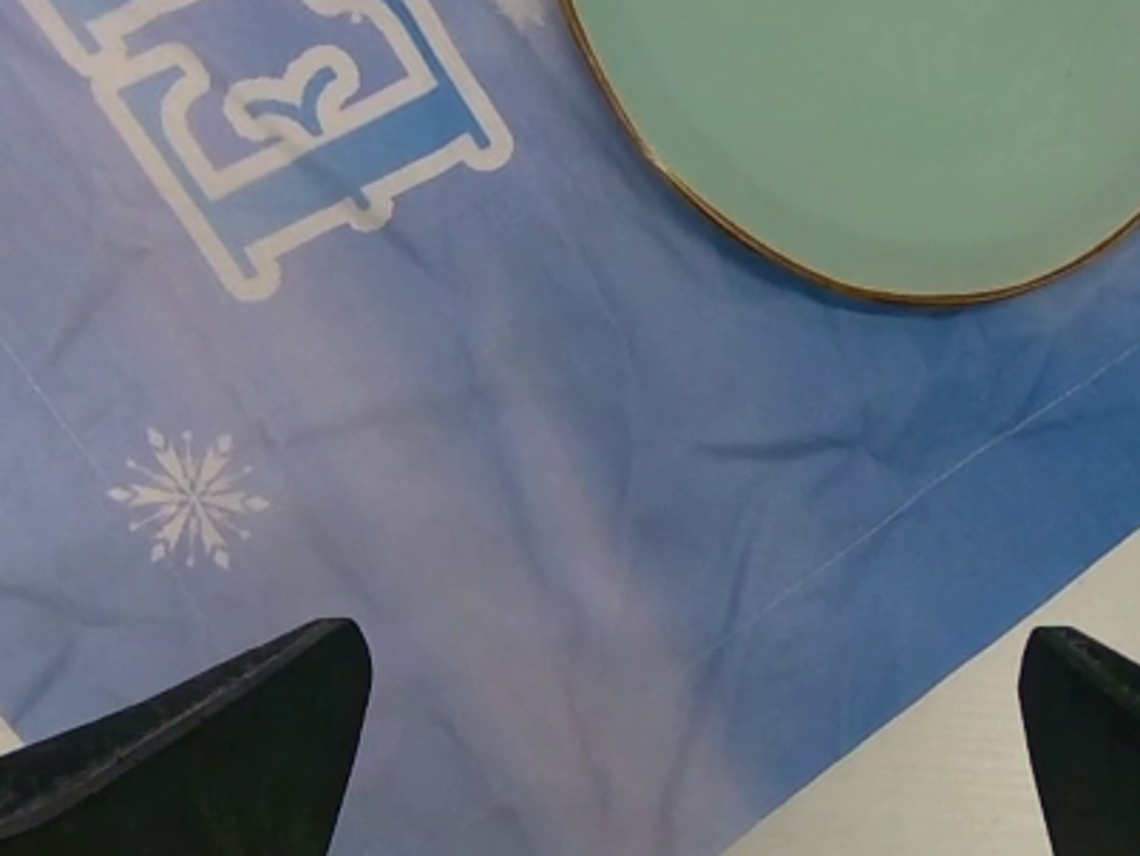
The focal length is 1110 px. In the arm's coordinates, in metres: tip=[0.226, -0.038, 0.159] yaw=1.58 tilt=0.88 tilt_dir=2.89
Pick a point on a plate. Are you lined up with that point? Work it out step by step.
Plate: at (925, 55)
Where the gripper would land if lowered vertically: (547, 564)
Error right in the picture ≈ 0.101 m
Error up in the picture ≈ 0.137 m
Picture right, in the arm's axes = (cos(yaw), sin(yaw)) = (cos(1.58), sin(1.58)) = (-0.009, 1.000)
Picture up, in the arm's axes = (-sin(yaw), cos(yaw)) = (-1.000, -0.009)
Move = error right × picture right + error up × picture up = 0.101 × (-0.009, 1.000) + 0.137 × (-1.000, -0.009) = (-0.138, 0.100) m
Target = tip + move = (0.226, -0.038) + (-0.138, 0.100) = (0.088, 0.062) m
Distance to move = √((-0.138)² + 0.100²) = 0.170 m
Lined up (within 0.02 m)? 0.170 ≥ 0.02, so no
